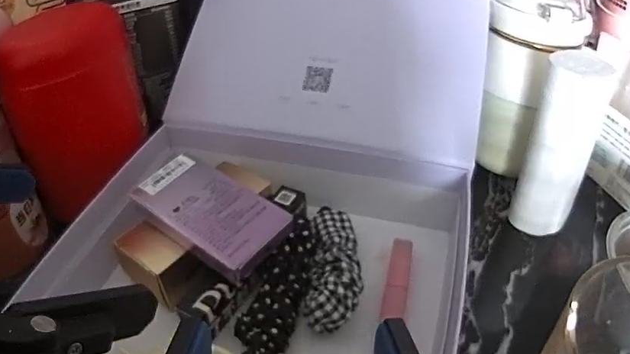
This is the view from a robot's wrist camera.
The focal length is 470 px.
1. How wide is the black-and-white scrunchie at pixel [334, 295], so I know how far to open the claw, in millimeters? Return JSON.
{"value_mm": 30}
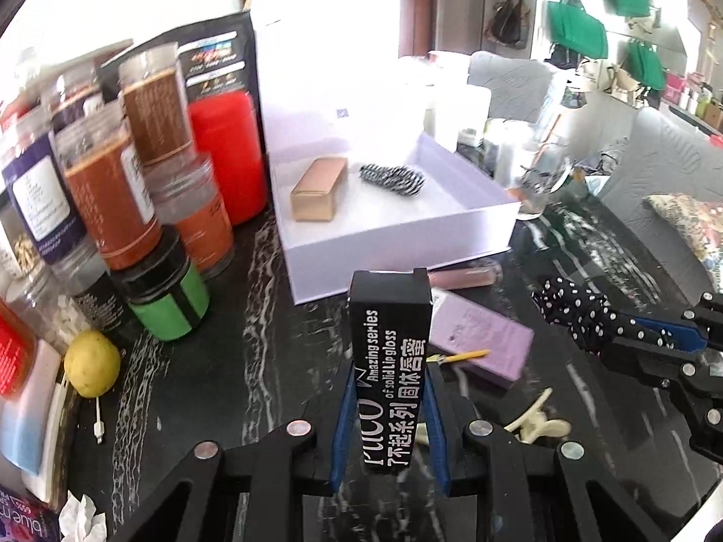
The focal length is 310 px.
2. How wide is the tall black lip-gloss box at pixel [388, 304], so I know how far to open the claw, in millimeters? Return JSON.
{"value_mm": 25}
